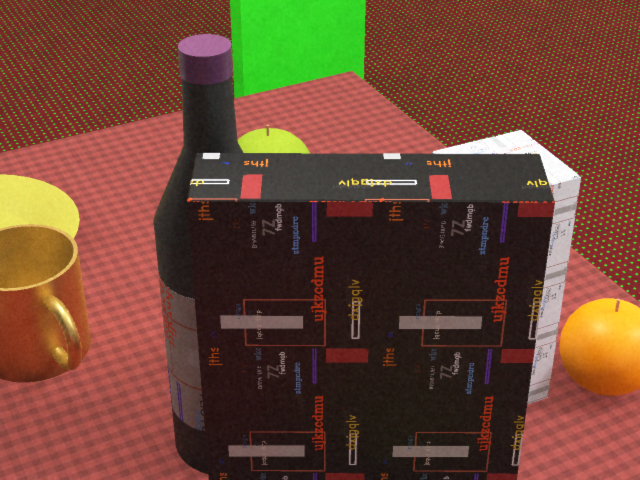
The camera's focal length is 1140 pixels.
What's the distance from my viewpoint to the mug at <40, 304>, in m? 0.818
Can you tell if the spot at pixel <558, 316> is closer to the camera than the spot at pixel <488, 389>? Reply YES or NO. NO
How far from the camera would you say the spot at pixel <639, 237> is, in m? 2.372
